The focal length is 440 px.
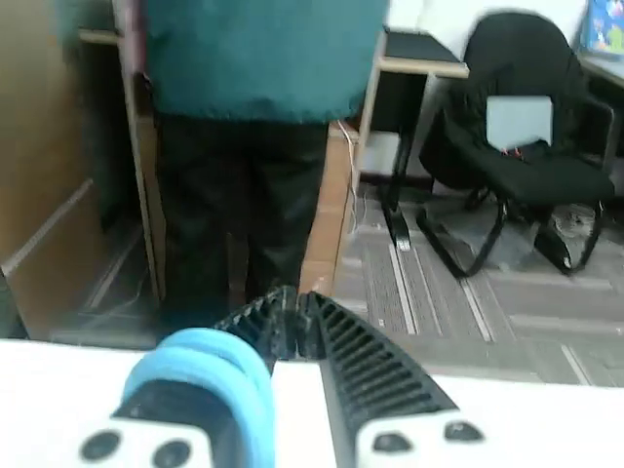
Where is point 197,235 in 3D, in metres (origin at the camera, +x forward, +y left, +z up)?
(0.868, 0.245, -0.002)

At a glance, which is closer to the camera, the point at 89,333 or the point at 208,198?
the point at 208,198

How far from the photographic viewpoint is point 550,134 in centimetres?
165.0

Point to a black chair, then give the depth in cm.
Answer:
(517, 136), 162.8 cm

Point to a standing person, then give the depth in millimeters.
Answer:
(254, 117), 721 millimeters

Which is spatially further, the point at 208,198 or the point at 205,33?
the point at 208,198

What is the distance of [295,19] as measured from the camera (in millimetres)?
644

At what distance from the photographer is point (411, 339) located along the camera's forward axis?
1335mm

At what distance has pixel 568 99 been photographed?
5.270 feet

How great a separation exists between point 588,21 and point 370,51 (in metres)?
1.489

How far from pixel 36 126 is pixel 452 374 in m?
1.256

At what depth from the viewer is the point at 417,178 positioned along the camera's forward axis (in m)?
2.123

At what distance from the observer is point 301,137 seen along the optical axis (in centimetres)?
77.0

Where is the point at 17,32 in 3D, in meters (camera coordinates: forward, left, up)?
(0.963, 0.673, 0.446)

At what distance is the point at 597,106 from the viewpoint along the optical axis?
1.579 meters

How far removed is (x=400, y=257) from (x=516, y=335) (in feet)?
1.635

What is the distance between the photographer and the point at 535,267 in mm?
1729

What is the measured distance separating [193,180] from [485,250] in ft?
3.762
